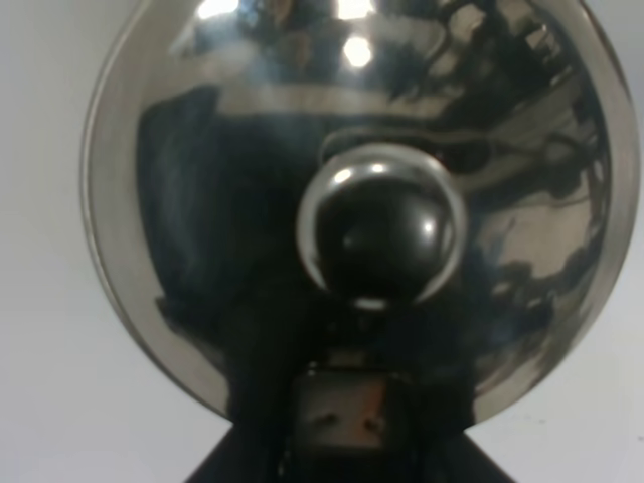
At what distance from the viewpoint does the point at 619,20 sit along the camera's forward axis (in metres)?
0.17

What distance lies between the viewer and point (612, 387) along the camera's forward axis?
244 mm

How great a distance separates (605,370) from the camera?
9.48 inches

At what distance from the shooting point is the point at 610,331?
232 mm
